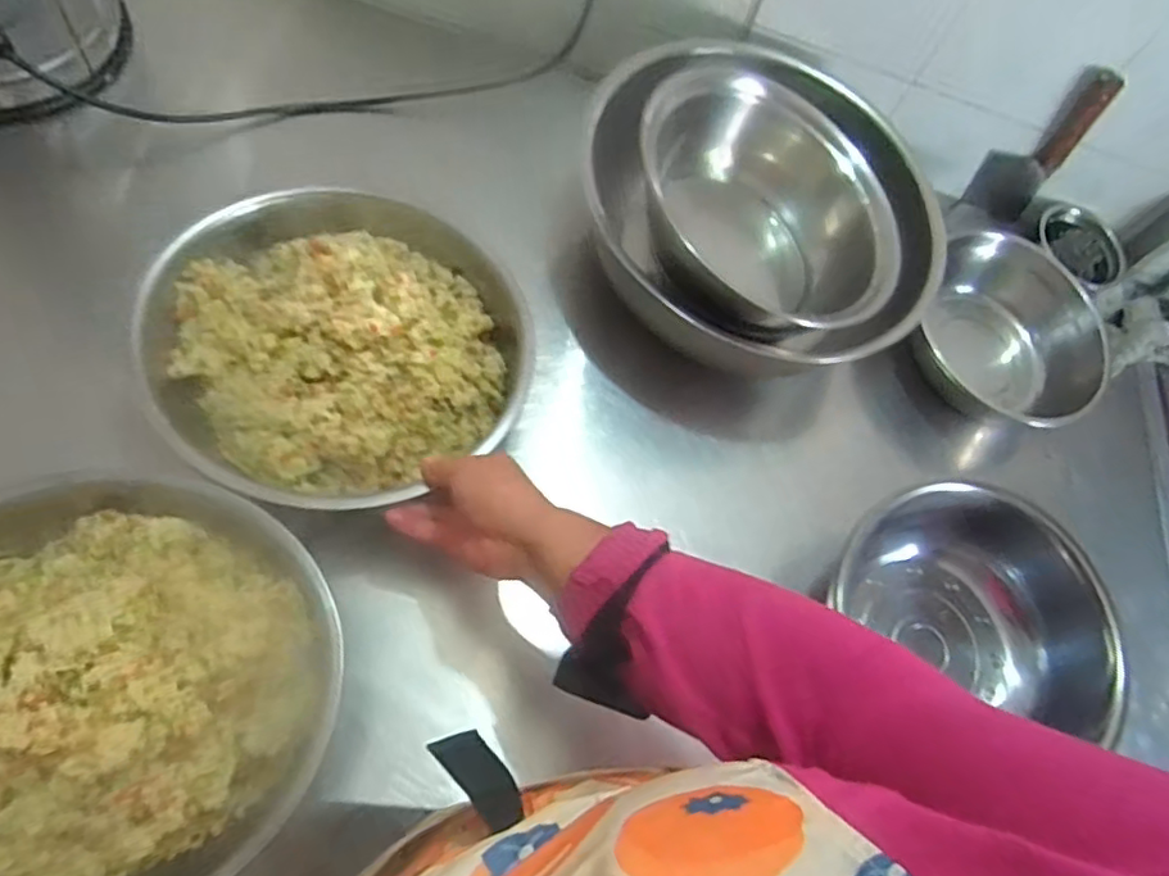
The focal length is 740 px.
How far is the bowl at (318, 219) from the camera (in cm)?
60.0
